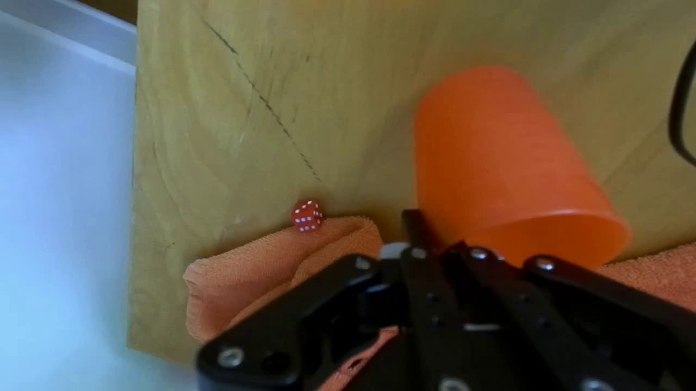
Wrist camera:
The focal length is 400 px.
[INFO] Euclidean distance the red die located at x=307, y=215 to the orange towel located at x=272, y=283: 0.072 m
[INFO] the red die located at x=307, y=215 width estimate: 0.020 m
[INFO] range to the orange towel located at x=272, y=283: 0.291 m
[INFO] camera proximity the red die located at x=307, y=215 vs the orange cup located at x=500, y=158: the orange cup
